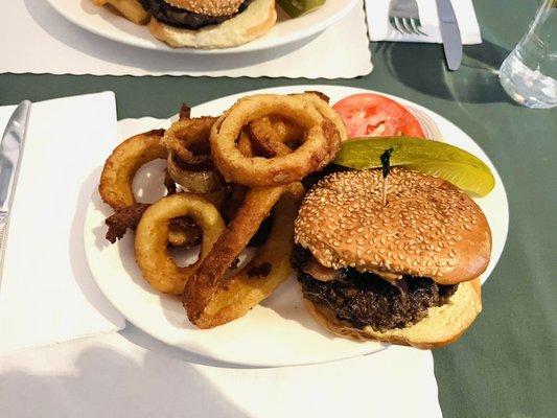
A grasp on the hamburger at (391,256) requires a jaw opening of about 12 centimeters.
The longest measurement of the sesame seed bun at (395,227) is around 12 centimeters.
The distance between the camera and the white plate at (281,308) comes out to 53 centimeters.
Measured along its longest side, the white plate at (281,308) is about 26 centimeters.
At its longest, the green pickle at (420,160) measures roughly 11 centimeters.
